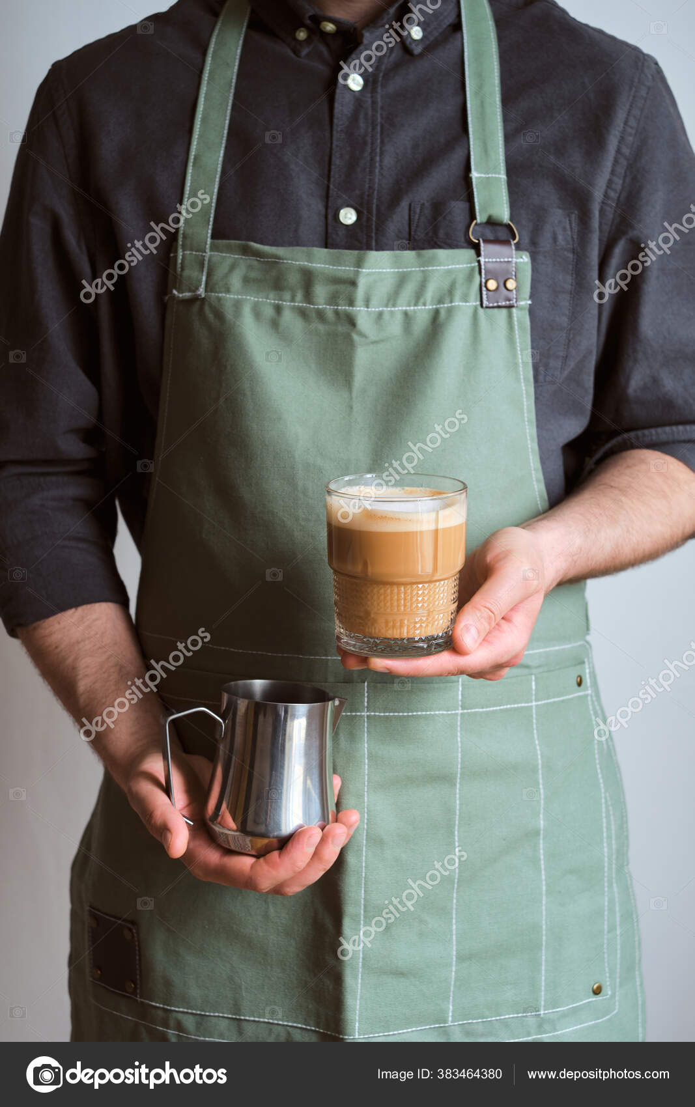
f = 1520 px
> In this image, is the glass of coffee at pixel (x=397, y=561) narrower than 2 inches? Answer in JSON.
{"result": false}
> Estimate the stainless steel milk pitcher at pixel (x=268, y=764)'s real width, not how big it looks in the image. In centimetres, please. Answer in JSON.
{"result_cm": 10.1}
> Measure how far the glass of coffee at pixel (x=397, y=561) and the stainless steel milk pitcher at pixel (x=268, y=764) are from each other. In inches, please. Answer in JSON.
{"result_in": 5.4}
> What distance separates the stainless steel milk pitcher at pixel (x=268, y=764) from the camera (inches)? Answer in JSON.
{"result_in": 34.4}
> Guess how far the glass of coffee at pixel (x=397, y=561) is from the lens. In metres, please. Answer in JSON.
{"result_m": 0.868}
